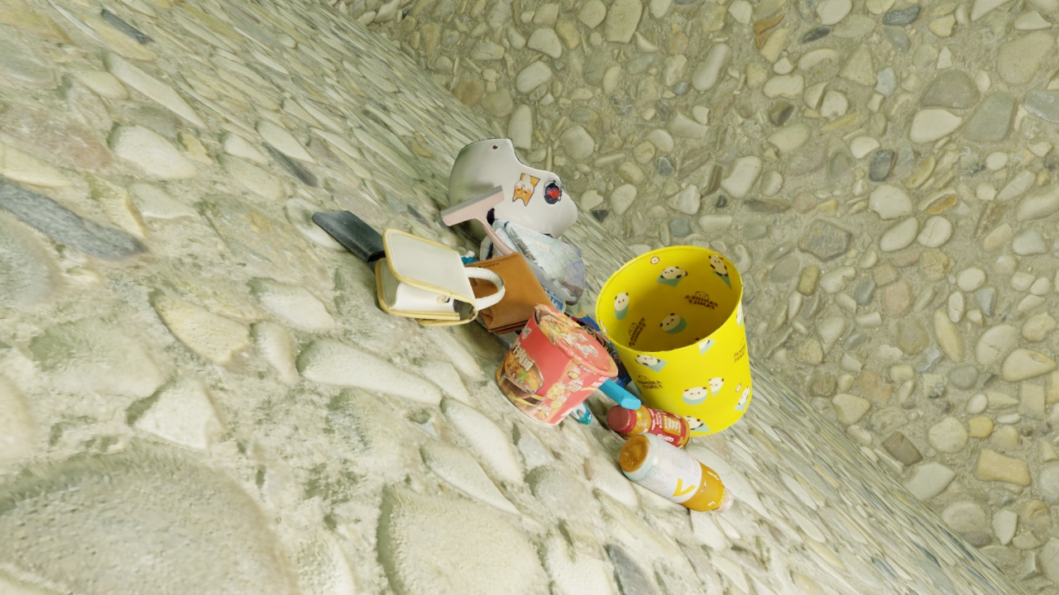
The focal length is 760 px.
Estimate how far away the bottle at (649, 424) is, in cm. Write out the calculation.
Edges: (606, 415), (690, 432)
True size parallel to the image plane ≈ 13.1 cm
Size in pixels = sqrt((690 - 606)^2 + (432 - 415)^2) = 86 px
Depth = focal length * true size / size in pixels = 760 * 13.1 / 86 = 115.8 cm
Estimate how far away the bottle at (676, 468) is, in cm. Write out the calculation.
Edges: (622, 447), (731, 504)
True size parallel to the image plane ≈ 17.0 cm
Size in pixels = sqrt((731 - 622)^2 + (504 - 447)^2) = 123 px
Depth = focal length * true size / size in pixels = 760 * 17.0 / 123 = 105.0 cm
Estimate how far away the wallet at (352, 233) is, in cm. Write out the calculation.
Edges: (317, 212), (379, 258)
True size parallel to the image plane ≈ 10.9 cm
Size in pixels = sqrt((379 - 317)^2 + (258 - 212)^2) = 77 px
Depth = focal length * true size / size in pixels = 760 * 10.9 / 77 = 107.6 cm
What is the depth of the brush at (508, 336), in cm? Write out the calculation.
Edges: (468, 251), (591, 423)
True size parallel to the image plane ≈ 31.2 cm
Size in pixels = sqrt((591 - 468)^2 + (423 - 251)^2) = 211 px
Depth = focal length * true size / size in pixels = 760 * 31.2 / 211 = 112.4 cm
